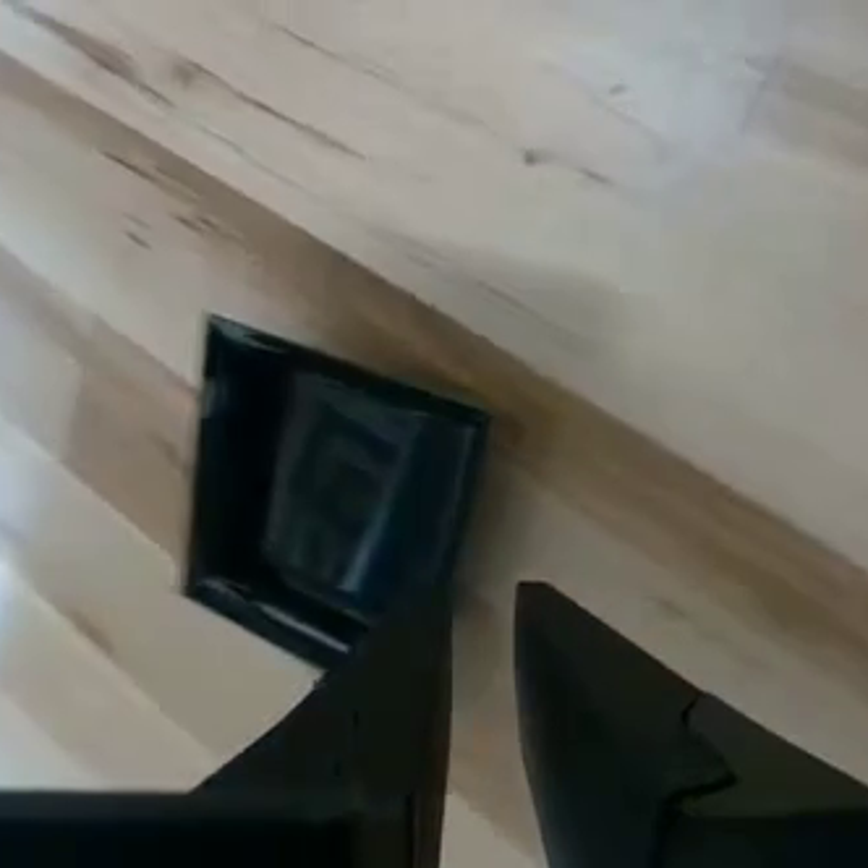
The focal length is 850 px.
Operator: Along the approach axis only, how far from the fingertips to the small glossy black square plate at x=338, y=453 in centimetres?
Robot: 6.0 centimeters
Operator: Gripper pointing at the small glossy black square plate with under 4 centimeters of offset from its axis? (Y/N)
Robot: Y
